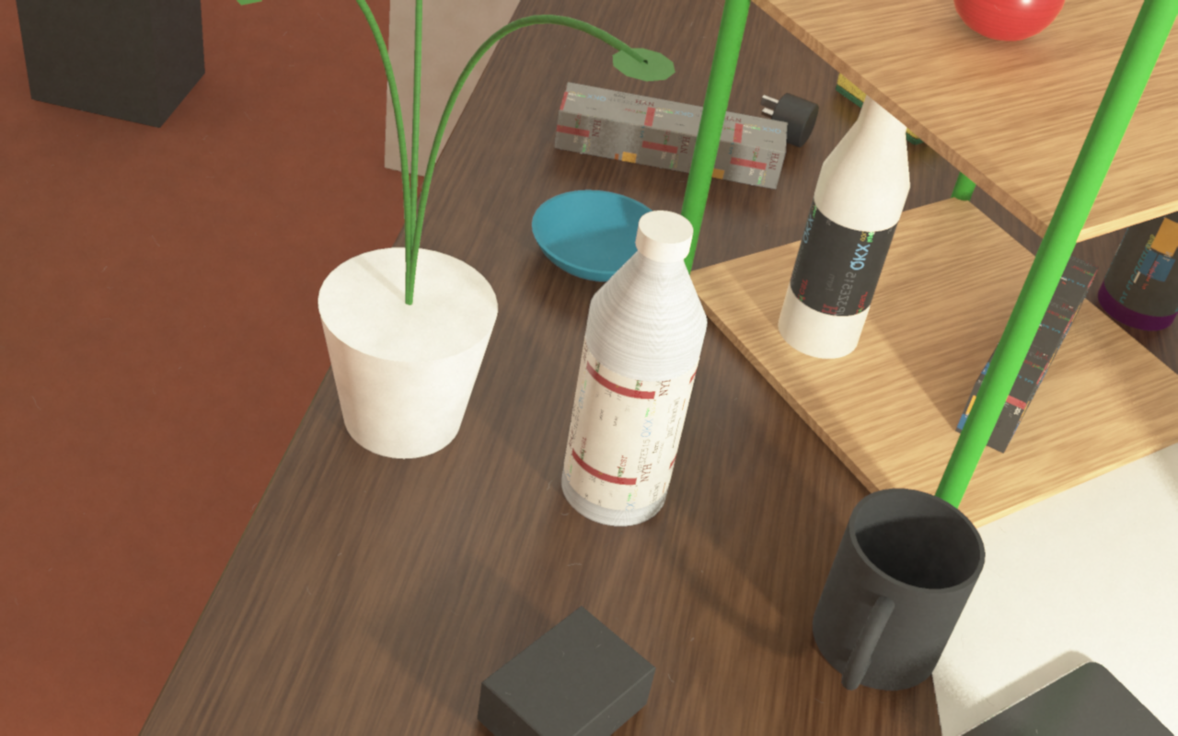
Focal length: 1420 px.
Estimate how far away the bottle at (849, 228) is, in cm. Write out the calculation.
Physical size: about 5.8 cm
Edges: (808, 215), (890, 242)
Size in pixels = sqrt((890 - 808)^2 + (242 - 215)^2) = 86 px
Distance from the camera = focal length * physical size / size in pixels = 1420 * 5.8 / 86 = 95.8 cm
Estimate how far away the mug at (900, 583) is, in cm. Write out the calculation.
Physical size: about 11.6 cm
Edges: (863, 684), (934, 496)
Size in pixels = sqrt((934 - 863)^2 + (684 - 496)^2) = 201 px
Distance from the camera = focal length * physical size / size in pixels = 1420 * 11.6 / 201 = 82.0 cm
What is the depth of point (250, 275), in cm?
209.7
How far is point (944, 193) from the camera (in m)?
1.22
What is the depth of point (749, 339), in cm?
103.0
